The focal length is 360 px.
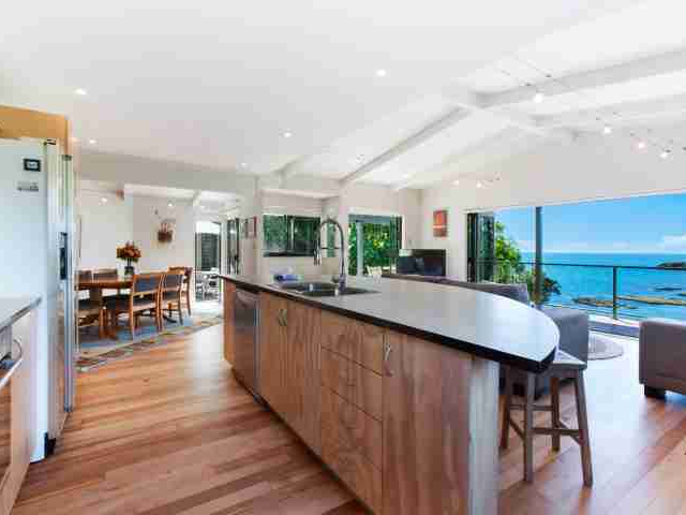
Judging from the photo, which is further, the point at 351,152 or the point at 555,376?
the point at 351,152

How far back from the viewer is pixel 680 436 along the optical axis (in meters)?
2.30

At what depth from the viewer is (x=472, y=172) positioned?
7.62 meters

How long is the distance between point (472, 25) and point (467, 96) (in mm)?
2353

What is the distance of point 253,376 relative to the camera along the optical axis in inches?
105

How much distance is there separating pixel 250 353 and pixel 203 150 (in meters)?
3.63

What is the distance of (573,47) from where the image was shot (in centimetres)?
357

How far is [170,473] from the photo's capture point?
182 centimetres

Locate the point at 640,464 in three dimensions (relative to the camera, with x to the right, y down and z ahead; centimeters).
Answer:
(157, 109, 197)

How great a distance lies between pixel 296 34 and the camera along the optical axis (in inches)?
101

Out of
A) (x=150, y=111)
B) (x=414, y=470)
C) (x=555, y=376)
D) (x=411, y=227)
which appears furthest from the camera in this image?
(x=411, y=227)

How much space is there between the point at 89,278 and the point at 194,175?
2279 mm

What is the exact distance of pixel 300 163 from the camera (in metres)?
6.52

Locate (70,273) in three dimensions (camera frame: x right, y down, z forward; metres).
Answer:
(-1.68, 0.10, 2.17)

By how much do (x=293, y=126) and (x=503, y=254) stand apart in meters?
5.20

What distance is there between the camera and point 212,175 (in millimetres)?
6307

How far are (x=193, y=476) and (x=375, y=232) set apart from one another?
291 inches

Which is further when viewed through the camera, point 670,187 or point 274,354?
point 670,187

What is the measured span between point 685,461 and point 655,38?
3.46 metres

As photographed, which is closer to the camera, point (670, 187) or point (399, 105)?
point (399, 105)

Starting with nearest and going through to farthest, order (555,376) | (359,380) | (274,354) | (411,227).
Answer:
(359,380)
(555,376)
(274,354)
(411,227)

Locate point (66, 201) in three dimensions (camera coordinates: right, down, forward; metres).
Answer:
(-1.69, -0.34, 2.16)

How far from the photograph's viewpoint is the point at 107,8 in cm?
217
